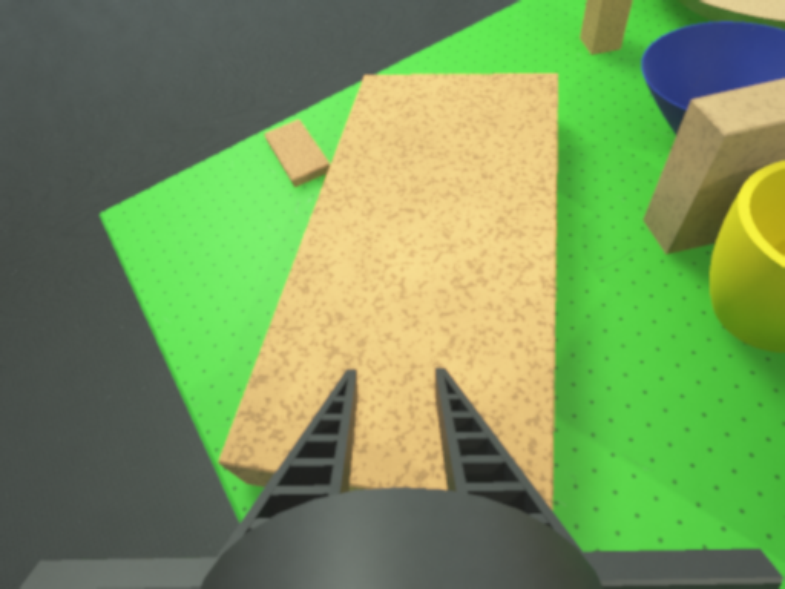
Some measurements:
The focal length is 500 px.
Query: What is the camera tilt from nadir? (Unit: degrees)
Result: 36 deg
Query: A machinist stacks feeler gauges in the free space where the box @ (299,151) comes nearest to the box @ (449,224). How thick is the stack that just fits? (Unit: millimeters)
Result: 13 mm
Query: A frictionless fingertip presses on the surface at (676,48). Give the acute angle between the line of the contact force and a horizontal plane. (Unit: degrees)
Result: 33 deg
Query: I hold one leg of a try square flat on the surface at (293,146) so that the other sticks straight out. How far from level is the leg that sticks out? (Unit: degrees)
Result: 90 deg
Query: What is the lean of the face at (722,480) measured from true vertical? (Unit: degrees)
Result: 90 deg
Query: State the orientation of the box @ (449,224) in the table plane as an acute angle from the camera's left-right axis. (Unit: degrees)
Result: 79 deg
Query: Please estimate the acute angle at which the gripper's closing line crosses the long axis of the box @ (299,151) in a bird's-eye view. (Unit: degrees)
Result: 64 deg
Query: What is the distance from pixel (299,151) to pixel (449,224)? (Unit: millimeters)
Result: 132 mm
